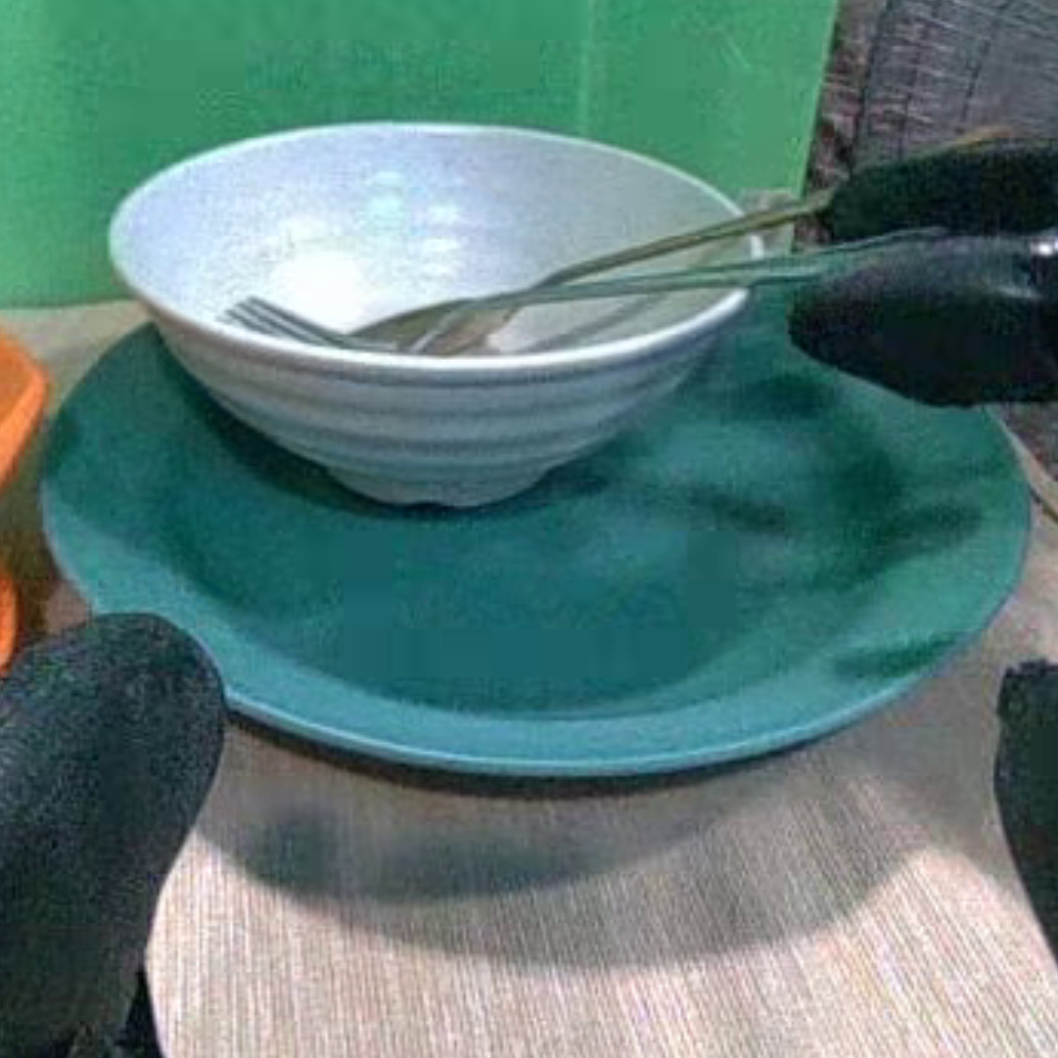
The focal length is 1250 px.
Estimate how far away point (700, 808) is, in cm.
23.7
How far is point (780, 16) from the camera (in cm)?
39.5
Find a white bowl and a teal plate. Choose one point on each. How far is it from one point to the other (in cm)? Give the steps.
White bowl: pixel (351, 225), depth ≈ 35.0 cm
Teal plate: pixel (713, 593), depth ≈ 28.2 cm
Gap across the image ≈ 13.7 cm
Depth gap = 35.0 − 28.2 = 6.8 cm
Straight-line distance = √(gap across the image² + depth gap²) = √(13.7² + 6.8²) = 15.3 cm
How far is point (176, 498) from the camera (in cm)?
28.6
